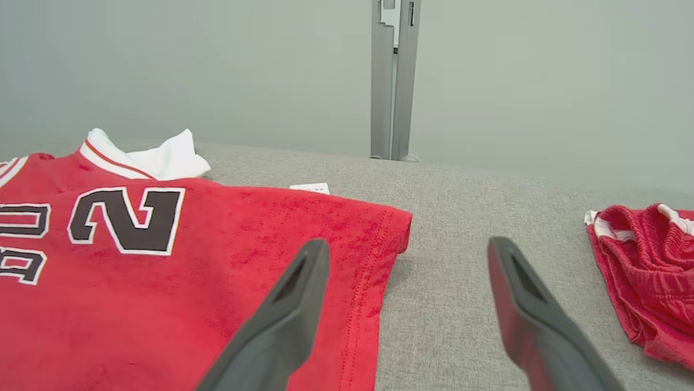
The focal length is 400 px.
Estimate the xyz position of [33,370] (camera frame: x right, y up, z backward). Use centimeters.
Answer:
(-14.9, -8.4, -19.5)

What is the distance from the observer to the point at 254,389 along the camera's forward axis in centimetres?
6.7

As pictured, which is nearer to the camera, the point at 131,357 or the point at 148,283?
the point at 131,357

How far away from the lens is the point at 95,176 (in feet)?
1.16

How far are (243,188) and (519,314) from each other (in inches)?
8.22

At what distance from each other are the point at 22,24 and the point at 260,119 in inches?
18.82

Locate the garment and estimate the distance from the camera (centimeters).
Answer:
[144, 292], 23.6 centimeters

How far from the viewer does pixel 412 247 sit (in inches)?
11.71

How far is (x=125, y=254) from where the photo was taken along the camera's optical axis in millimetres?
251

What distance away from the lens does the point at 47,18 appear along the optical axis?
0.79 meters

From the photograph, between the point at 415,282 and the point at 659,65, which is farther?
the point at 659,65

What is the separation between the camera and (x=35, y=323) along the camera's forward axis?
8.77 inches

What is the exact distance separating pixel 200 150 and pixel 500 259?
435mm

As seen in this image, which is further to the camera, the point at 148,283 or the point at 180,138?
the point at 180,138

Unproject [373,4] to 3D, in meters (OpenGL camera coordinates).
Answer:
(0.044, 0.305, -0.647)

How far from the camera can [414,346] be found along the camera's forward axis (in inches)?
8.69

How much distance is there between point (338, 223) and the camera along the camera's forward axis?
0.25 m

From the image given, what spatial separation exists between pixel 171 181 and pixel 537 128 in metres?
0.62
